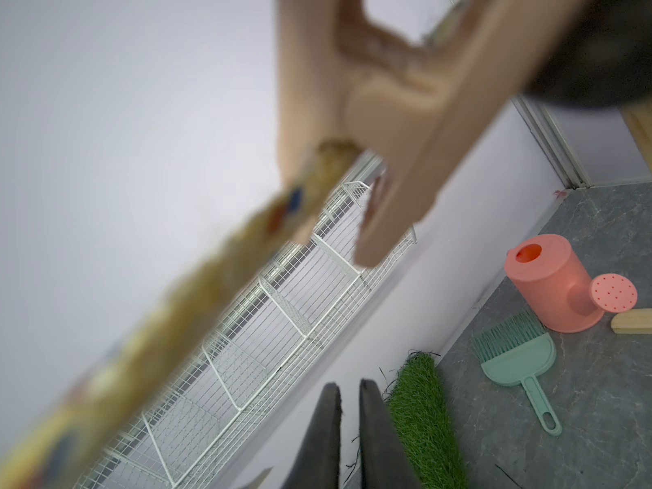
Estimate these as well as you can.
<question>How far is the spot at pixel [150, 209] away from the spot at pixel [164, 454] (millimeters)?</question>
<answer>396 mm</answer>
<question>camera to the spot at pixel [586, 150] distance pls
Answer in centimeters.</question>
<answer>53.9 cm</answer>
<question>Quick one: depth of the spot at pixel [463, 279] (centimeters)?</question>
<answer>59.0 cm</answer>
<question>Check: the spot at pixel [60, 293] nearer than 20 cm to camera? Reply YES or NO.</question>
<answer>NO</answer>
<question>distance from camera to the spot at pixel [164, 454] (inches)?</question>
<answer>19.8 in</answer>
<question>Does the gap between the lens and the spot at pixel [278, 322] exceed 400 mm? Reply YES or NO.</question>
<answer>YES</answer>
